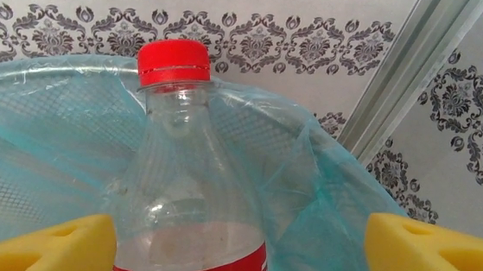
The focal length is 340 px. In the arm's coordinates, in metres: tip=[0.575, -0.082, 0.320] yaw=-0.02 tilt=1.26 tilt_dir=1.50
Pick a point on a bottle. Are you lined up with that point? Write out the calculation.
Bottle: at (187, 213)
Spot straight below the gripper: (230, 266)
Error right in the image ~ -0.015 m
Error up in the image ~ 0.014 m
Image right, in the arm's axes = (cos(yaw), sin(yaw)) = (cos(-0.02), sin(-0.02)) = (1.000, -0.020)
Image up, in the arm's axes = (-sin(yaw), cos(yaw)) = (0.020, 1.000)
Move = error right * image right + error up * image up = -0.015 * (1.000, -0.020) + 0.014 * (0.020, 1.000) = (-0.015, 0.014) m
New position = tip + move = (0.575, -0.082) + (-0.015, 0.014) = (0.560, -0.068) m
Length of the move = sqrt((-0.015)**2 + 0.014**2) = 0.021 m
Lined up (within 0.02 m)? 0.021 >= 0.02, so no
